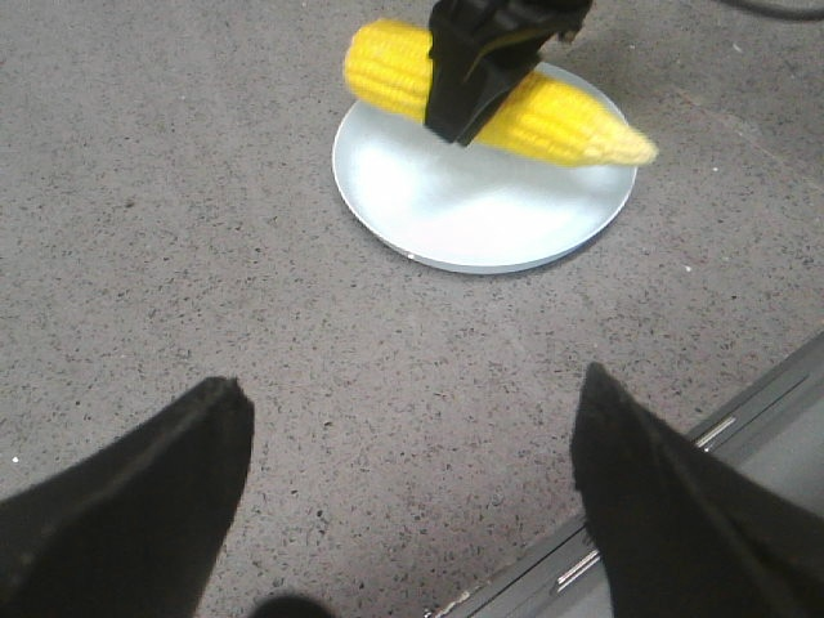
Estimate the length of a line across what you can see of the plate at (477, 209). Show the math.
Real span ≈ 15.8 cm
Edge pixels: (334, 169), (598, 232)
Apparent span = √((598 - 334)² + (232 - 169)²) = 271 px
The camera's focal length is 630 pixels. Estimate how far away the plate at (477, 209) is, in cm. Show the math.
Distance from the camera = focal length · real span / apparent span = 630 · 15.8 / 271 = 36.7 cm
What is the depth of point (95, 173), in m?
0.417
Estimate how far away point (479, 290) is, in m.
0.347
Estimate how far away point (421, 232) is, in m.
0.365
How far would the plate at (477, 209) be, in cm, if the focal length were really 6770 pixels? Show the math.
Distance from the camera = focal length · real span / apparent span = 6770 · 15.8 / 271 = 394.7 cm
